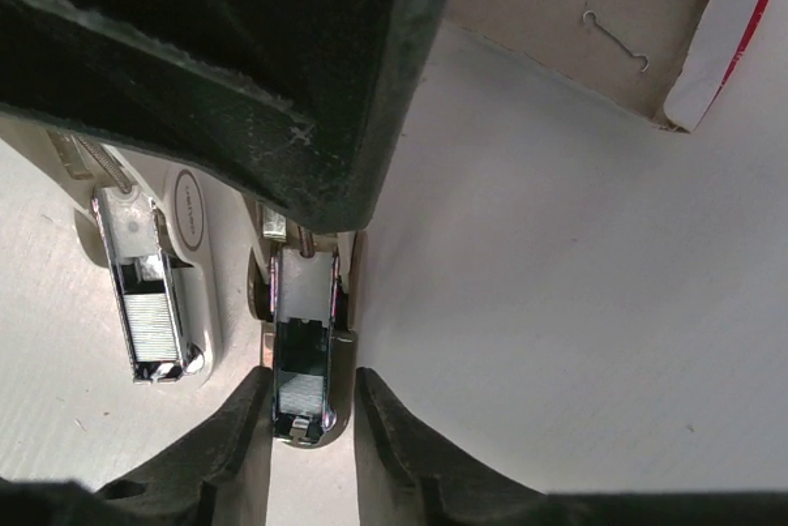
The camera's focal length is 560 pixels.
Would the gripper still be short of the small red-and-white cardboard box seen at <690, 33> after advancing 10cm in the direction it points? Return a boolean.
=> False
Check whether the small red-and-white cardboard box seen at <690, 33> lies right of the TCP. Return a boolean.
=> True
